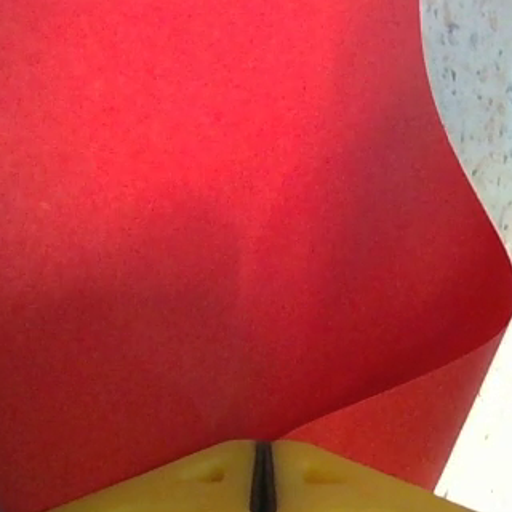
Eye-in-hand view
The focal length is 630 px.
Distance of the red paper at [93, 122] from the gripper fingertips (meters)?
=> ~0.057 m
